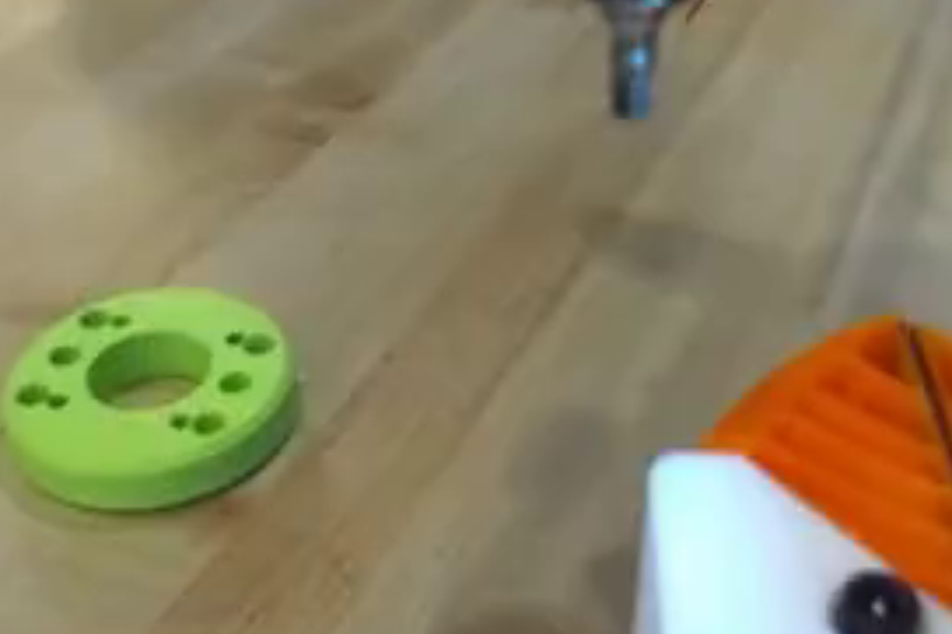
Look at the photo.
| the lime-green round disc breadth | 85 mm |
